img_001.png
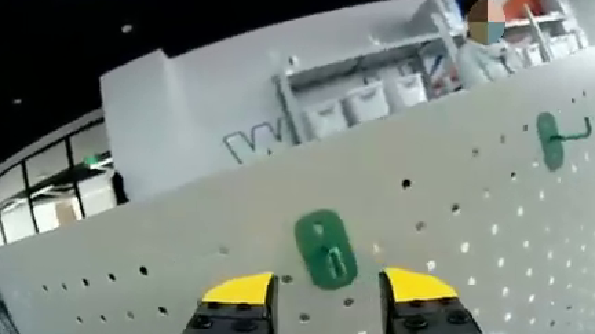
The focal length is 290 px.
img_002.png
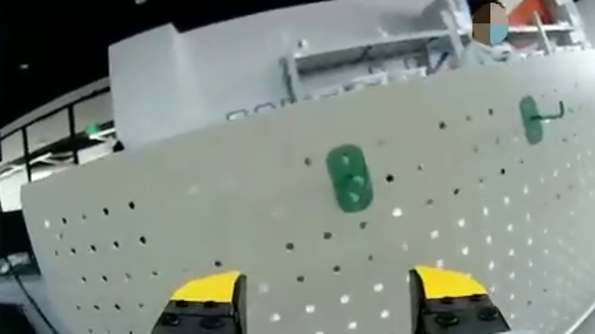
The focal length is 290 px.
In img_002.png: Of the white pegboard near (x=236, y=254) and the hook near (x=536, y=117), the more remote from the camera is the hook.
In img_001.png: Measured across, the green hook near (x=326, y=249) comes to 1.0 inches.
